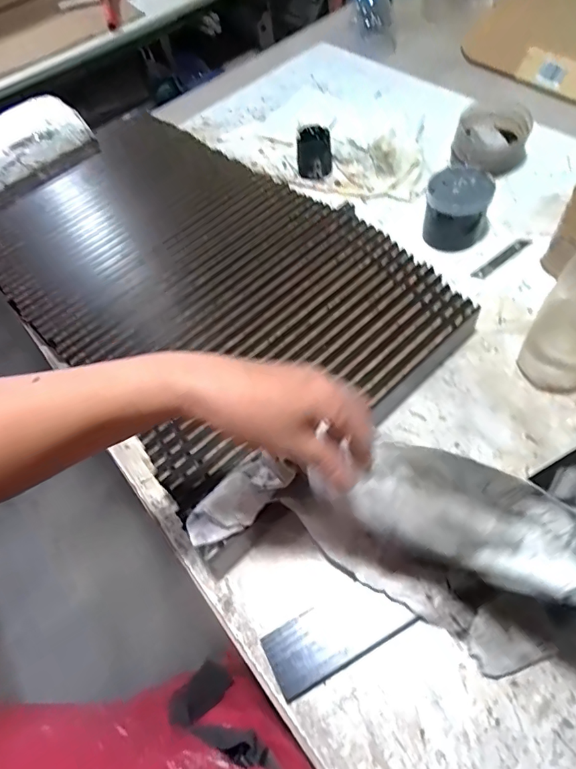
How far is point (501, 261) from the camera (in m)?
0.62
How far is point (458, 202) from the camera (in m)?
0.58
